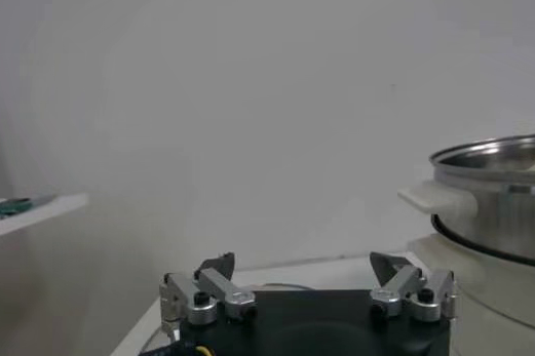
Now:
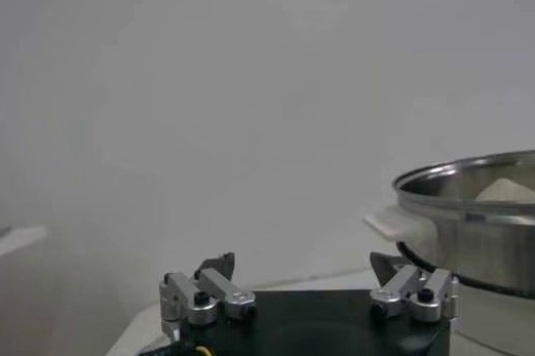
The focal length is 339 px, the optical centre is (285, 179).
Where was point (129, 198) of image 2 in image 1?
[164, 171]
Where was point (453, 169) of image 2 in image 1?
[497, 148]
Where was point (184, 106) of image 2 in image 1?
[218, 81]
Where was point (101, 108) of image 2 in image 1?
[138, 83]
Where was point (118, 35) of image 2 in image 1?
[155, 10]
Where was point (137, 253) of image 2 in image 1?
[170, 225]
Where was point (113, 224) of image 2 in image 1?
[148, 196]
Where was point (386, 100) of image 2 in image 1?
[423, 77]
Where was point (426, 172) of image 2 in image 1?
[467, 150]
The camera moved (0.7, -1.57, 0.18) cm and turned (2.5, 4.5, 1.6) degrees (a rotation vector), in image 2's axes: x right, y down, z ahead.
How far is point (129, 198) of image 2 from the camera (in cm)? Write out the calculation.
Match in image 1: (164, 171)
Lens distortion: small
With the camera's turn undone = (164, 171) rotated by (-2.5, -4.5, -1.6) degrees = (133, 190)
Disparity in y = 190 - 198 = -8 px, too small to triangulate
Estimated depth ≈ 64.8 cm
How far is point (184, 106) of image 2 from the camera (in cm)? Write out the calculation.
Match in image 1: (218, 81)
Lens distortion: small
With the camera's turn undone = (218, 81) rotated by (-2.5, -4.5, -1.6) degrees = (188, 97)
Disparity in y = 97 - 106 = -9 px, too small to triangulate
Estimated depth ≈ 62.4 cm
